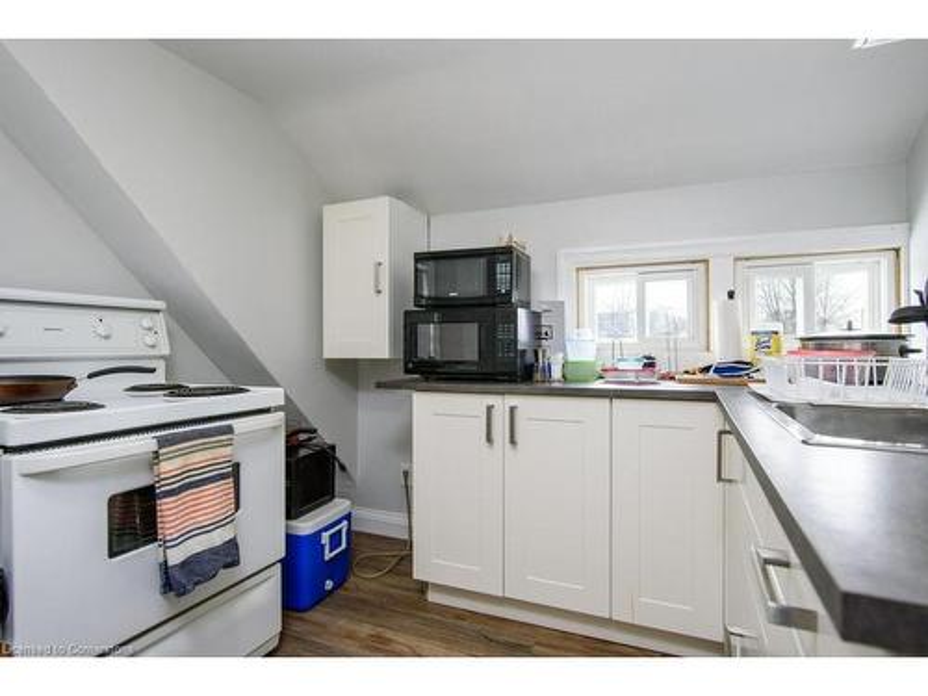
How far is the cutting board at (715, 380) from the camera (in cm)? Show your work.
Edge pixels: (675, 378), (755, 382)
Physical size: about 31.1 cm
Size in the image = sqrt((755 - 675)^2 + (382 - 378)^2) = 80 px
Focal length: about 460 px
Distance = focal length * physical size / size in the image = 460 * 31.1 / 80 = 178.8 cm
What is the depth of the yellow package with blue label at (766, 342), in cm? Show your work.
Edge pixels: (751, 344), (782, 344)
Physical size: about 14.2 cm
Size in the image = 782 - 751 = 31 px
Distance = focal length * physical size / size in the image = 460 * 14.2 / 31 = 210.7 cm
